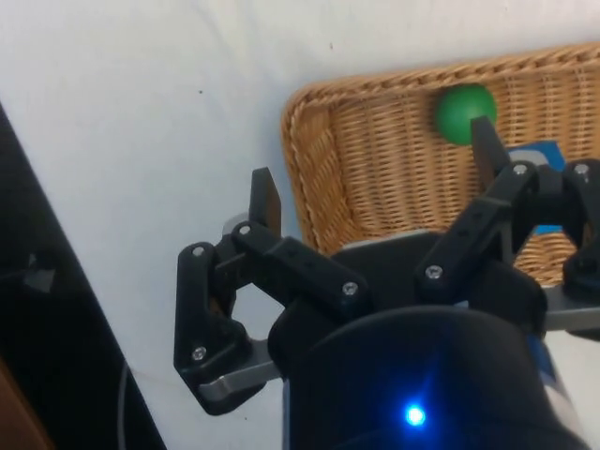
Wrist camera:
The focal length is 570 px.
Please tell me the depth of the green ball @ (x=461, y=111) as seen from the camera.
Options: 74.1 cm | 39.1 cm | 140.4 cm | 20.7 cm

39.1 cm

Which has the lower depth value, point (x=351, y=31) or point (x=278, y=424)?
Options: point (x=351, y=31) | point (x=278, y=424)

point (x=351, y=31)

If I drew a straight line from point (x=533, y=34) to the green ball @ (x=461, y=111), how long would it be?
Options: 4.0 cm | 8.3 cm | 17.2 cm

8.3 cm

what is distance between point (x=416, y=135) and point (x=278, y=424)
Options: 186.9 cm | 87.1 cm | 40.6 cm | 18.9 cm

40.6 cm

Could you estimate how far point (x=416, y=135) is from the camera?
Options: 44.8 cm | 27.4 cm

44.8 cm

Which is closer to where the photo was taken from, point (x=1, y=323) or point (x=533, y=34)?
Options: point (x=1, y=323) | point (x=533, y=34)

point (x=533, y=34)

